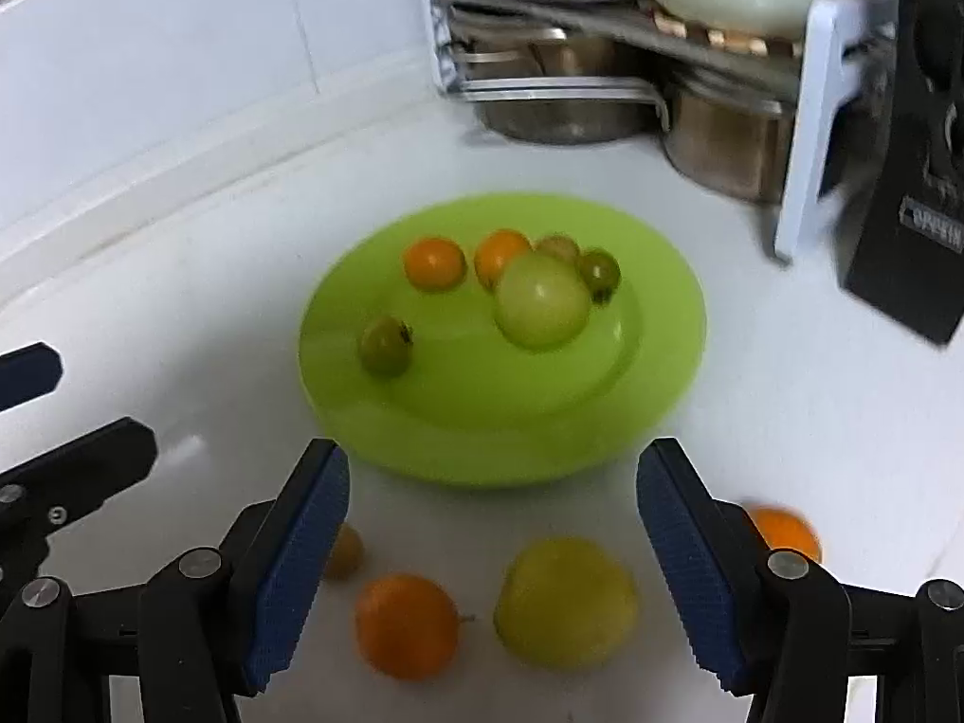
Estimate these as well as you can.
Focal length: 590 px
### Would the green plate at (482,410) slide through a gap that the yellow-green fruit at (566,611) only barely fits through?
no

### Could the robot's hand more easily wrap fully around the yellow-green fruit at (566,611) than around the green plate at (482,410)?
yes

